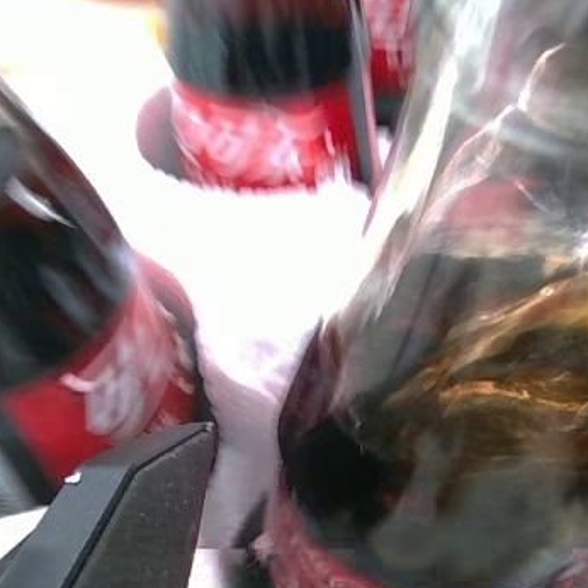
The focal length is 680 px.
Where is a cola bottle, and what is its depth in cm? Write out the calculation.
Pixel: (271, 92)
Edge pixels: (172, 89), (367, 79)
Size in pixels = √((367 - 172)² + (89 - 79)²) = 195 px
True size ≈ 4.7 cm
Distance = focal length · true size / size in pixels = 680 · 4.7 / 195 = 16.4 cm
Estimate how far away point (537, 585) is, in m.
0.10
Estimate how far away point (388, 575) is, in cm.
9.6
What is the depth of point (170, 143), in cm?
16.7
